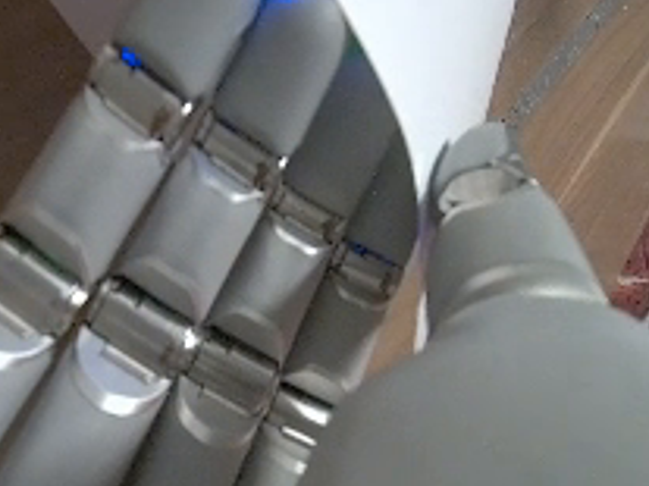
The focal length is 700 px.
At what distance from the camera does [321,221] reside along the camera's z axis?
0.113 meters

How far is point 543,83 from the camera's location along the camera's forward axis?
53.4 centimetres

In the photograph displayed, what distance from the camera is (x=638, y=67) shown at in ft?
2.416

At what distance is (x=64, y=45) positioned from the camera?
21.0cm

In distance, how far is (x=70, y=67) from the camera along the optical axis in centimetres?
21.2

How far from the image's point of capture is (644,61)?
2.465ft

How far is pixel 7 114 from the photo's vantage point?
0.195 metres

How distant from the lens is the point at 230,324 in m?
0.105
